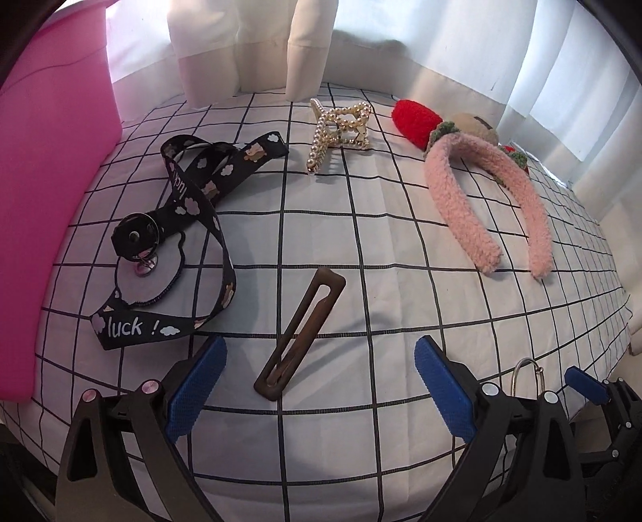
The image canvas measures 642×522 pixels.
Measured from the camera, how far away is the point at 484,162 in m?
0.214

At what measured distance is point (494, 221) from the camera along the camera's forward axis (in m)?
0.187

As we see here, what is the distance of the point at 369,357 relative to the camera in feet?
0.395

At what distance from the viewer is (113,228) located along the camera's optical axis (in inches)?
5.34

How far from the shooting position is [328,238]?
0.494ft

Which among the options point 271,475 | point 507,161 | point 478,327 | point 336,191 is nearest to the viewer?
point 271,475

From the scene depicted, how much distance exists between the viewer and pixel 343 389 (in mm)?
111

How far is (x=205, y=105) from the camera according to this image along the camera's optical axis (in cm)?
21.7

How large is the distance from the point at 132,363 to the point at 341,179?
7.31 inches

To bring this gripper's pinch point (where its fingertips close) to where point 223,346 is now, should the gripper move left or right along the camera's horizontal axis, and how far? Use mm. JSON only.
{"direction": "left", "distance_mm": 45}

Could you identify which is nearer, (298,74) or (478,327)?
(478,327)

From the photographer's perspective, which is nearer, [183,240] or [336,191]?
[183,240]

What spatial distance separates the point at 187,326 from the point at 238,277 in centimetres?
4.1

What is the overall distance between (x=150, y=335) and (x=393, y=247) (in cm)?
14.7

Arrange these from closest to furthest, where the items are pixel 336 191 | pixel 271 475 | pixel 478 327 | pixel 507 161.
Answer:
pixel 271 475 < pixel 478 327 < pixel 336 191 < pixel 507 161

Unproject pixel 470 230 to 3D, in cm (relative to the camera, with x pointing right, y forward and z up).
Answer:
(10.6, 15.2, 2.6)

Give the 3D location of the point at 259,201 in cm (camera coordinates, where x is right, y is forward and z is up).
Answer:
(-4.2, 15.8, 4.4)

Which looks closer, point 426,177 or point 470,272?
point 470,272

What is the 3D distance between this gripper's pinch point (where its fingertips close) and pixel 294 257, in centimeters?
4.5

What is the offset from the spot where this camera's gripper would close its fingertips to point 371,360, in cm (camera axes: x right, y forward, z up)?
(2.6, -1.1, -1.3)

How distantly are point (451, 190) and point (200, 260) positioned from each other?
0.592ft

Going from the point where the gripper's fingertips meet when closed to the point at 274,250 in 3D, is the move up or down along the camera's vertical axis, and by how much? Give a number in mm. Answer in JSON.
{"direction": "up", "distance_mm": 45}

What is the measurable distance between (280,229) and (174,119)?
0.211 meters

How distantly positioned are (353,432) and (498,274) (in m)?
0.156

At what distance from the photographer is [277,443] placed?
94 millimetres

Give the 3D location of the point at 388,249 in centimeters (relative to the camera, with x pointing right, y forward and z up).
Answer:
(4.2, 15.2, 1.1)

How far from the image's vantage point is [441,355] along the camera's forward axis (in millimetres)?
88
